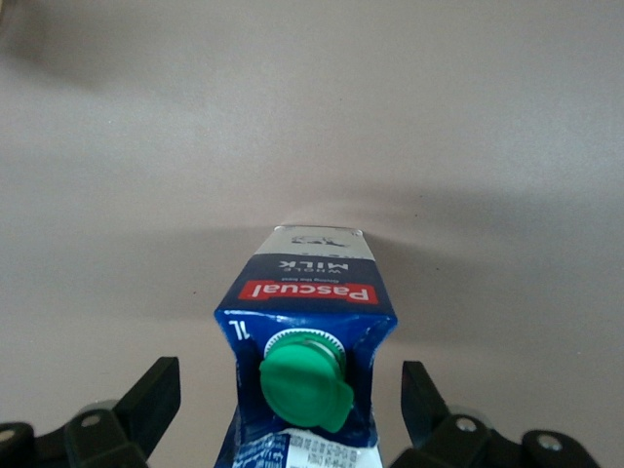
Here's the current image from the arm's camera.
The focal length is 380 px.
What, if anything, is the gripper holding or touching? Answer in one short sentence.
The gripper doesn't appear to be holding anything; its fingers are open on either side of the carton.
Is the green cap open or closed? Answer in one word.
Closed
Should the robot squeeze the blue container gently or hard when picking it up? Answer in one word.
Gently
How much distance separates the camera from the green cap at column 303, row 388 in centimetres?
12.9 cm.
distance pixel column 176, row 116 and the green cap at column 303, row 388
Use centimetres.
25.8 cm.
